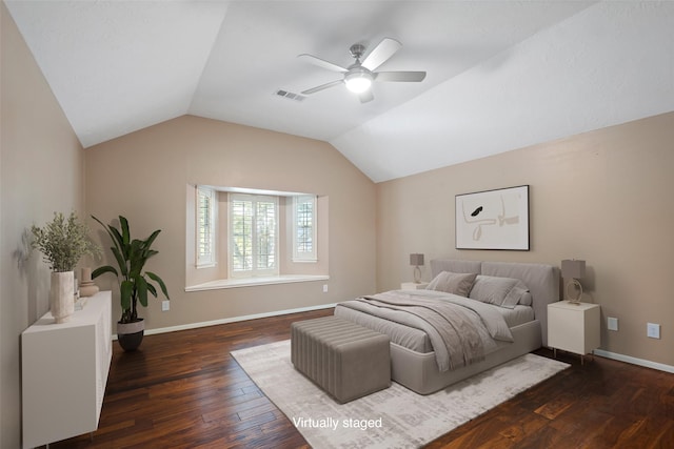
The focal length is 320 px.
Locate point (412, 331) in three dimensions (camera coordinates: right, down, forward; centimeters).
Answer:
(67, 96, 284)

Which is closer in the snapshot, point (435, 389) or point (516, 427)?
point (516, 427)

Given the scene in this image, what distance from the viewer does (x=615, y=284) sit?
3408mm

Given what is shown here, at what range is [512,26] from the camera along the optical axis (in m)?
2.74

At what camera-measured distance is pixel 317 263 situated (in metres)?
6.19

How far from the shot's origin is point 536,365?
326 centimetres

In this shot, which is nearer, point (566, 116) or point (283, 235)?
point (566, 116)

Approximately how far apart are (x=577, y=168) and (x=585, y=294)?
1.46m

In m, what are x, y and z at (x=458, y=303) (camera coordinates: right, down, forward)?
(1.32, 0.85, 3.45)

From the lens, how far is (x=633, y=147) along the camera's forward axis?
3.30m

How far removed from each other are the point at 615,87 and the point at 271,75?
347cm

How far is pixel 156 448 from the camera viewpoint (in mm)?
2043

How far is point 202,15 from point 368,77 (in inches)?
55.4

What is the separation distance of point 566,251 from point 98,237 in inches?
229

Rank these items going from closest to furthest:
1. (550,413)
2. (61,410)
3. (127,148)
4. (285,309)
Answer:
(61,410), (550,413), (127,148), (285,309)

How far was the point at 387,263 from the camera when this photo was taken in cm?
646

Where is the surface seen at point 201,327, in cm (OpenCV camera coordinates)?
(-200, 153, 471)

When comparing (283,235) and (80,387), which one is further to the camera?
(283,235)

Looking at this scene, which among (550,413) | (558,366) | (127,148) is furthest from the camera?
(127,148)

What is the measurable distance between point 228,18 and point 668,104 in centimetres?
408

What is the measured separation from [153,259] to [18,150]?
9.17 feet

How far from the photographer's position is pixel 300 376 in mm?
3043

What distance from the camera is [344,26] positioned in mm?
2727
